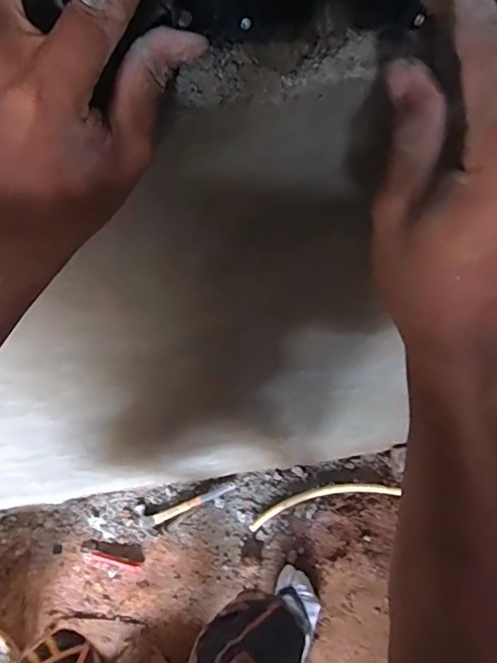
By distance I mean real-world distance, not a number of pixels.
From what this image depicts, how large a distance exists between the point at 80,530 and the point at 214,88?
128.3 cm

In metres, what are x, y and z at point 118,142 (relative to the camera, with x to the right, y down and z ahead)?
(-0.060, -0.088, 0.232)

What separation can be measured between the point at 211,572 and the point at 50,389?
860mm

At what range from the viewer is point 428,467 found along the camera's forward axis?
0.258 metres

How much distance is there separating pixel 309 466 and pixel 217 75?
3.937 ft

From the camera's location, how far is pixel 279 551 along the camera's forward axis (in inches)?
49.75

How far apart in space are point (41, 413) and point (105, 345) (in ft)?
0.781

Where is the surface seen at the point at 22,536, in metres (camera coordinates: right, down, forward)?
(-0.578, 0.523, 1.277)

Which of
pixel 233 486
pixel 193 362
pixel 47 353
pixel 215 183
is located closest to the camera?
pixel 215 183

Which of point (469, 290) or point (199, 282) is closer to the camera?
point (469, 290)

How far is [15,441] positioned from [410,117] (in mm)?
746

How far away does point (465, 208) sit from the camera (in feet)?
0.647

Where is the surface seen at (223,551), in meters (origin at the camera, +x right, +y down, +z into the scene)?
(-0.065, 0.561, 1.276)

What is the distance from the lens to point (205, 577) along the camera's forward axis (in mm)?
1249

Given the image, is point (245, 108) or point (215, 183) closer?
point (245, 108)

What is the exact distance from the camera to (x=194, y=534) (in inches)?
50.77

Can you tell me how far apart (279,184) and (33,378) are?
0.383 meters

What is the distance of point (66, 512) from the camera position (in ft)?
4.264

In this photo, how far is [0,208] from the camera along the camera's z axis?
0.230 meters

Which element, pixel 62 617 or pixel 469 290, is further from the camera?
pixel 62 617

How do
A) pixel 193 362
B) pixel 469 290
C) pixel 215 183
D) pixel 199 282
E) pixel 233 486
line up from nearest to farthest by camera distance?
pixel 469 290 < pixel 215 183 < pixel 199 282 < pixel 193 362 < pixel 233 486

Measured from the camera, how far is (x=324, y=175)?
31.3 cm

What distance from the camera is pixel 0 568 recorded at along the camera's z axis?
124.8 centimetres
